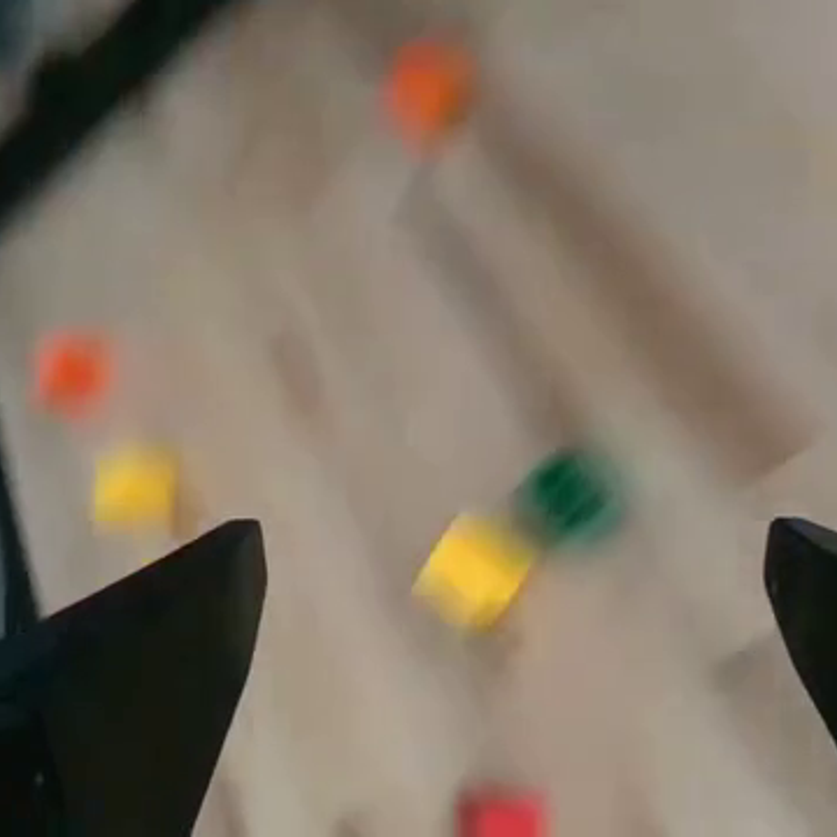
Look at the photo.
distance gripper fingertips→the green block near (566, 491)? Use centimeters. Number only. 21
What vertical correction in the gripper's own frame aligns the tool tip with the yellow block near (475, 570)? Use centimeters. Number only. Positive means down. 11
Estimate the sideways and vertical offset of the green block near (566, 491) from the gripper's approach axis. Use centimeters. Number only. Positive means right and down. 3, 8
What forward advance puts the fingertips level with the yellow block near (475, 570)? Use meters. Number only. 0.17
